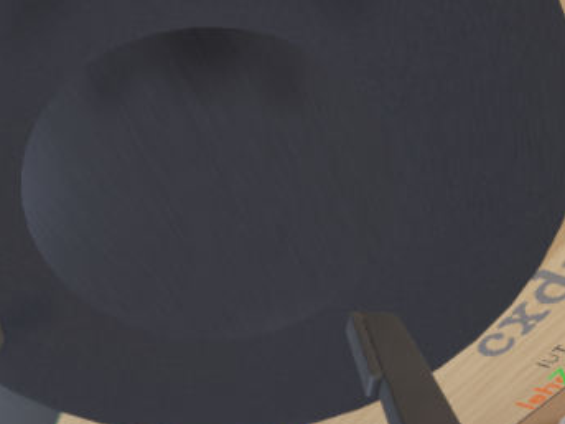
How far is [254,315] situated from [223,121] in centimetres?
8.6

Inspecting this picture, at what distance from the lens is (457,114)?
5.38 inches

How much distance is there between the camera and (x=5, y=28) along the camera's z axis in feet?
0.340

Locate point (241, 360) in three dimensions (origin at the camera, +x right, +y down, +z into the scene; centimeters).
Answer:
(-1.9, 6.2, 19.5)

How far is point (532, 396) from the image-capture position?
247mm

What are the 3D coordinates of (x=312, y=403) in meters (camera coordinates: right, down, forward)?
(0.011, 0.081, 0.204)

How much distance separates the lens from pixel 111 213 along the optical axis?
14.8 centimetres

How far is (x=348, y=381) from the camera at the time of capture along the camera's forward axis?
200 millimetres

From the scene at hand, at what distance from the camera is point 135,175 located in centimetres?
14.1

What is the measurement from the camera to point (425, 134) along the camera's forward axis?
0.469 ft

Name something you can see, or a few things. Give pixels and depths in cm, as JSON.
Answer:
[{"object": "plate", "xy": [203, 134], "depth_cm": 13.6}]

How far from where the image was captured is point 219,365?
0.638 ft
